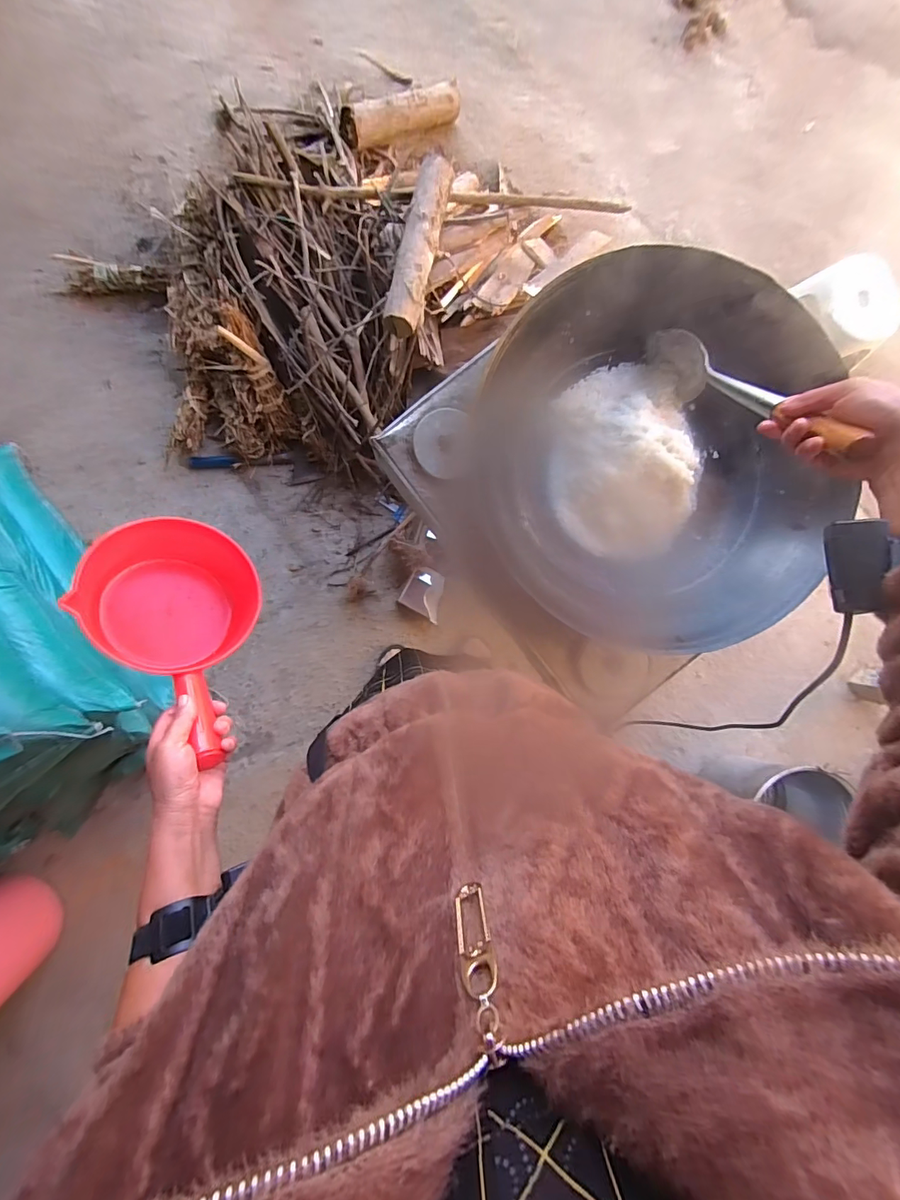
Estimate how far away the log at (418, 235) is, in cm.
97.6
